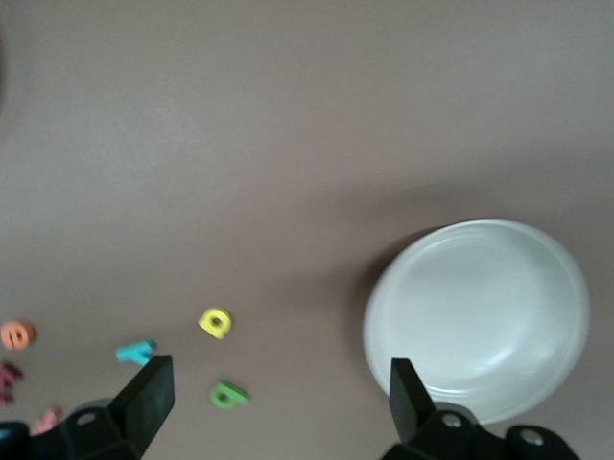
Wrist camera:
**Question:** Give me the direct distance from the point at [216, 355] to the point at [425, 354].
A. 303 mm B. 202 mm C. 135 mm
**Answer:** B

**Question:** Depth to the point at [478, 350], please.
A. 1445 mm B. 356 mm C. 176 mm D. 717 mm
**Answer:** B

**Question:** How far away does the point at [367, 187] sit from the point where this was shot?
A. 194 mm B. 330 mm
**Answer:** B

